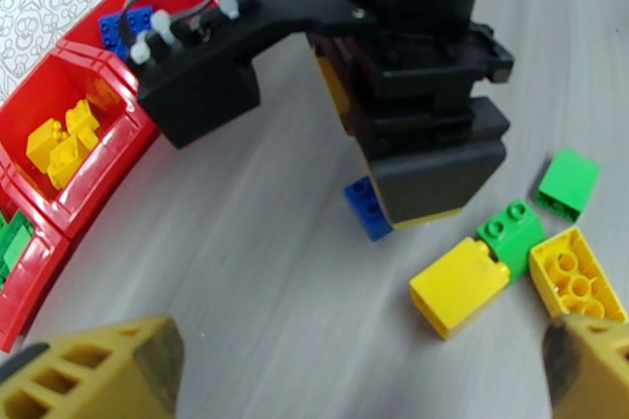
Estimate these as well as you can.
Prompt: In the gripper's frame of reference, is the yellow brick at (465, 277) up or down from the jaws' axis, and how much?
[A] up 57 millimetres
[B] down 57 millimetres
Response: [B]

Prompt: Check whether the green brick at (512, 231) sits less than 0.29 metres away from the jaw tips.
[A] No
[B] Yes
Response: [B]

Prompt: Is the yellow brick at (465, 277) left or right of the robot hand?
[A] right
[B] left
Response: [A]

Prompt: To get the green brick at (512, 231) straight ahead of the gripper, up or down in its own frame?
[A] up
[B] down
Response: [B]

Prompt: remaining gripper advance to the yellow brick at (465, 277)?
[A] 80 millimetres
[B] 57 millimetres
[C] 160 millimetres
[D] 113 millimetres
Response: [A]

